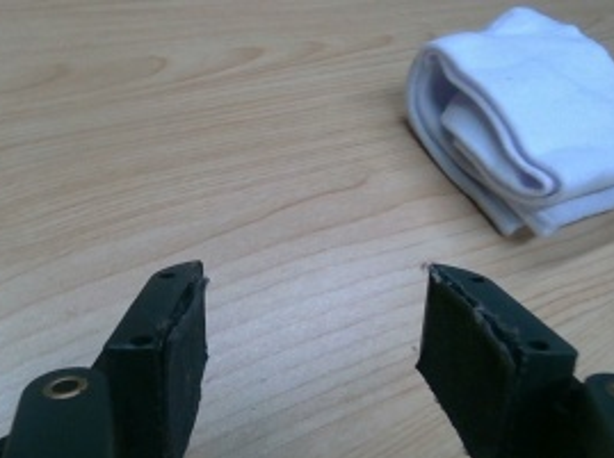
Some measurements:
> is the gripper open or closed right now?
Open, jaws wide apart
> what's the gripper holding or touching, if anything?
It isn't holding anything; the space between the jaws is empty.
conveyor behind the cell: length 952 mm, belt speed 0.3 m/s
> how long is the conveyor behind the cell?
The conveyor is 952 mm long.
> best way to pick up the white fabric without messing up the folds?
Pinch all the layers together, lift gently
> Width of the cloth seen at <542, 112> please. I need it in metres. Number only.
0.095
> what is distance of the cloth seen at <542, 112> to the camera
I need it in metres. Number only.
0.188
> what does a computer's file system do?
It organizes how files are stored, named and found on a drive.
